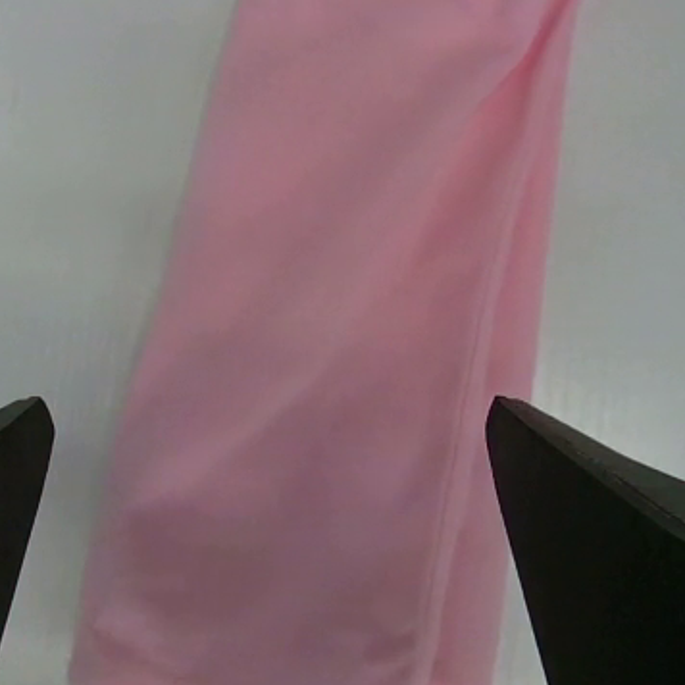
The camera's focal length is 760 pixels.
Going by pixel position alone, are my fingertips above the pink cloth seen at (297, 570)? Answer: yes
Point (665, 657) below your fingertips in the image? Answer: yes
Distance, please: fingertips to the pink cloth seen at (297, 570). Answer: approx. 10.3 centimetres
